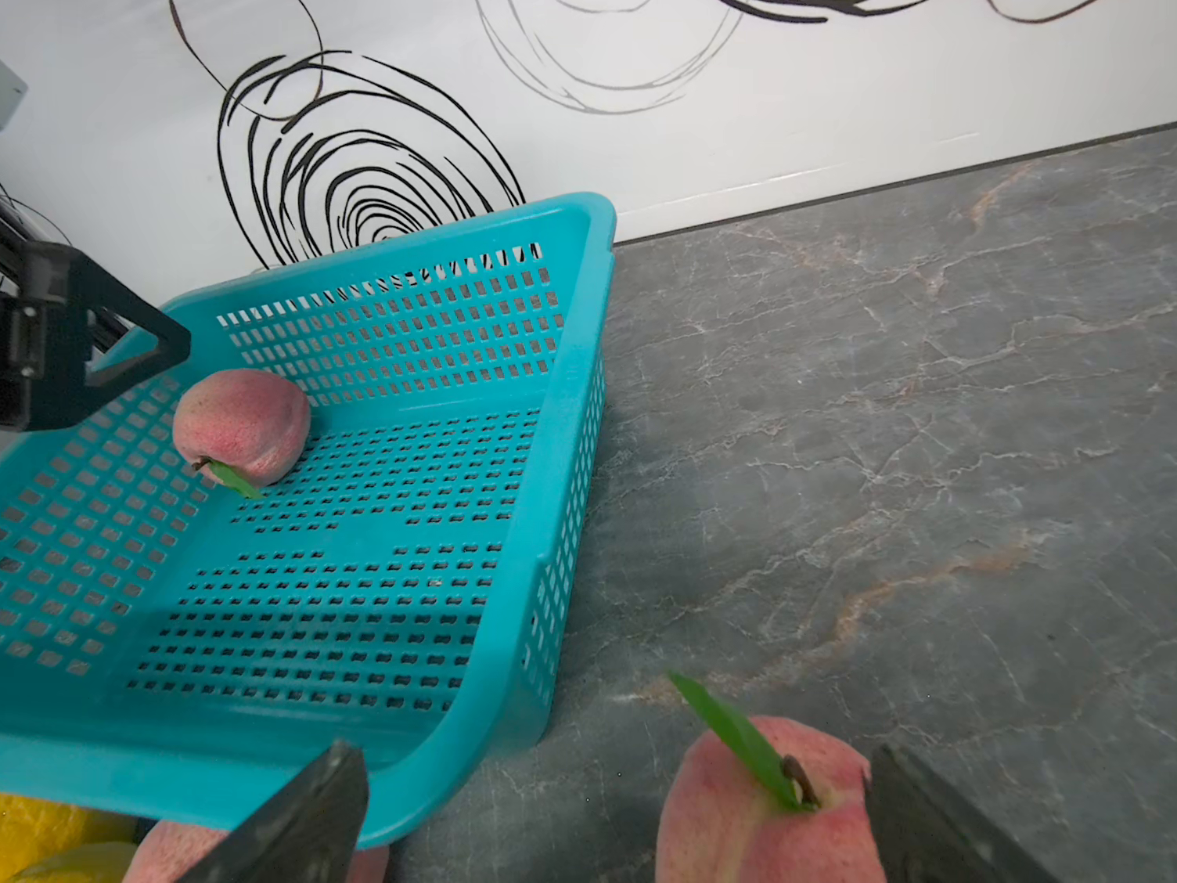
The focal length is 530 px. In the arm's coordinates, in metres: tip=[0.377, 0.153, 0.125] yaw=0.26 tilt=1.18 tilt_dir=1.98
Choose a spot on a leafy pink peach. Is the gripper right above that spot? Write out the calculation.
Leafy pink peach: at (768, 826)
Where the gripper would land: (698, 765)
Error right in the image ≈ 0.016 m
Error up in the image ≈ -0.013 m
Image right, in the arm's axes = (cos(yaw), sin(yaw)) = (cos(0.26), sin(0.26)) = (0.966, 0.257)
Image up, in the arm's axes = (-sin(yaw), cos(yaw)) = (-0.257, 0.966)
Move = error right × image right + error up × image up = 0.016 × (0.966, 0.257) + (-0.013) × (-0.257, 0.966) = (0.019, -0.008) m
Target = tip + move = (0.377, 0.153) + (0.019, -0.008) = (0.396, 0.145) m
Length of the move = √(0.019² + (-0.008)²) = 0.021 m
Lined up (within 0.02 m)? 0.021 ≥ 0.02, so no
